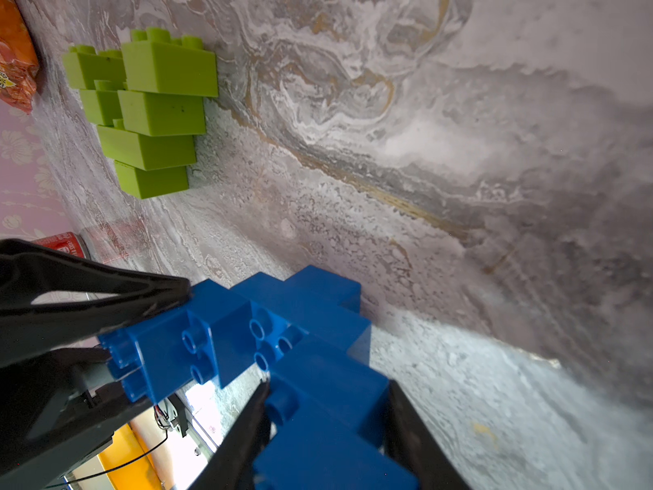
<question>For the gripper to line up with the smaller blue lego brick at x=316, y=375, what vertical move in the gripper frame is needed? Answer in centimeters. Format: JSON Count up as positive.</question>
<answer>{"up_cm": 1.6}</answer>
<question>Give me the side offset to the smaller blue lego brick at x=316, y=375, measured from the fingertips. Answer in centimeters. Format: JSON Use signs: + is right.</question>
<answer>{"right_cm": -0.3}</answer>
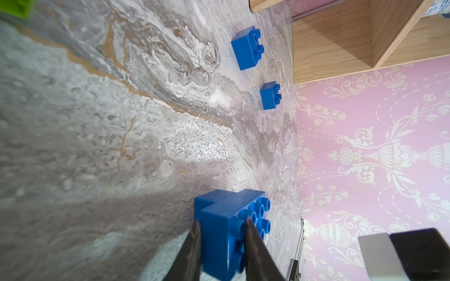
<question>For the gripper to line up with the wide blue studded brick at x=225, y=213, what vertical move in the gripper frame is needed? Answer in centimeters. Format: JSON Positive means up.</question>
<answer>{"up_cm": 1.4}</answer>
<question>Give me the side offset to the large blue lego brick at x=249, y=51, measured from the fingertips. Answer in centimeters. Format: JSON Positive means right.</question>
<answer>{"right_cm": 2.8}</answer>
